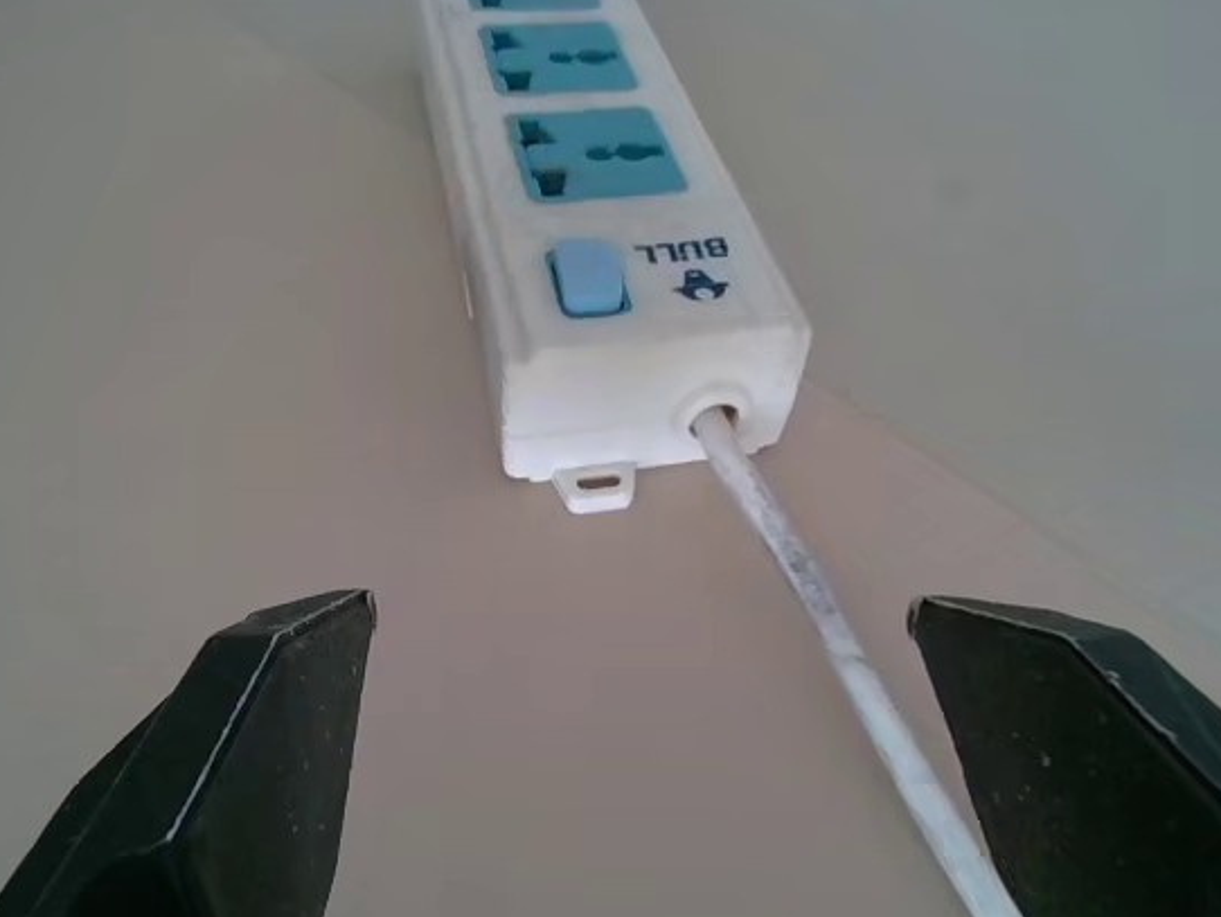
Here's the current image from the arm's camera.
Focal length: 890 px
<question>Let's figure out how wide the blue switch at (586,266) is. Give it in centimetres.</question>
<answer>About 1.3 cm.</answer>
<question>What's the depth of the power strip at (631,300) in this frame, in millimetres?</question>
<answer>About 170 mm.</answer>
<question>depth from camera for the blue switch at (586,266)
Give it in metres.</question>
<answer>About 0.168 m.</answer>
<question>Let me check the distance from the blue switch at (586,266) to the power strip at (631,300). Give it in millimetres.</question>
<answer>About 11 mm.</answer>
